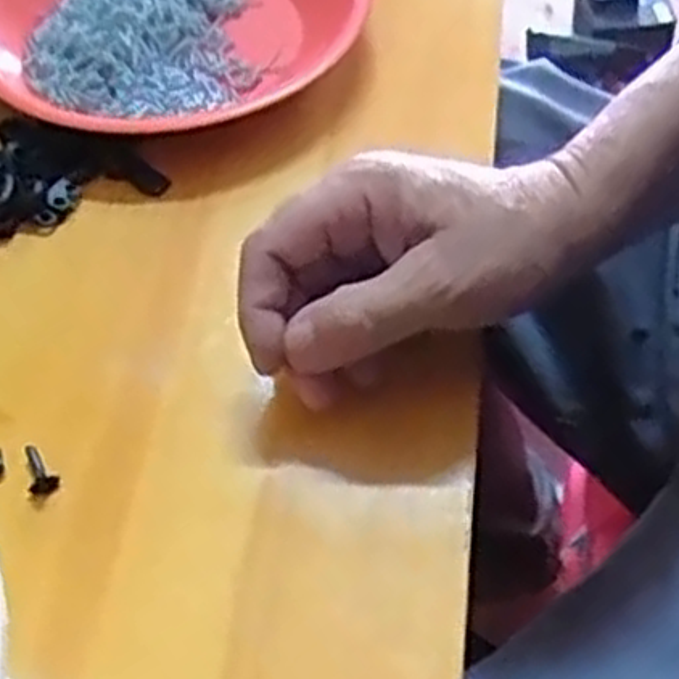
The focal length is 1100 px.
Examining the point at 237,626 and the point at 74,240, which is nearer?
the point at 237,626

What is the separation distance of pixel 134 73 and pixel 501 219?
0.219 m

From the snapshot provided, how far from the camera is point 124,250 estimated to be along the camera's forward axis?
1.548 ft

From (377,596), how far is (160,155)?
0.224 m

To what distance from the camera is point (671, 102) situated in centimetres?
41.1

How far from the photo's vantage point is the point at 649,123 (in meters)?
0.409

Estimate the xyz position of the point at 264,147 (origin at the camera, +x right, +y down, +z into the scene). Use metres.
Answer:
(-0.033, -0.086, 0.490)

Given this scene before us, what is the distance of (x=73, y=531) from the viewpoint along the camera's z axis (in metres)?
0.387

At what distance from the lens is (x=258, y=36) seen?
553mm

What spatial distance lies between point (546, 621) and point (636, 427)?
11.3 centimetres

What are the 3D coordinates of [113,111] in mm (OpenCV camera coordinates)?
(-103, -104, 500)

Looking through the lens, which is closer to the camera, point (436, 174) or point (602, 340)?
point (436, 174)

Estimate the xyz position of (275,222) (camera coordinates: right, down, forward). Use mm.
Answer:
(-23, -41, 389)

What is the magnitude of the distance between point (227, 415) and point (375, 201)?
0.101m

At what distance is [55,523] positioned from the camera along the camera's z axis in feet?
1.279

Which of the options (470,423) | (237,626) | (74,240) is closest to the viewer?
(237,626)

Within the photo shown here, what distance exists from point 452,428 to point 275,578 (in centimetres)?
8.4

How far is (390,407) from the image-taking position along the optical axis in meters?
0.403

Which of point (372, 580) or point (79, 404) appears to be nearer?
point (372, 580)

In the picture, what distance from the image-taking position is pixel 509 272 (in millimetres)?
380

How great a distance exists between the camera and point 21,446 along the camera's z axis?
15.90 inches

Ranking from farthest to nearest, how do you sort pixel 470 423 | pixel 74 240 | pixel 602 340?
pixel 602 340 → pixel 74 240 → pixel 470 423

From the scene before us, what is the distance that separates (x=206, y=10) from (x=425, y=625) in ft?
1.129
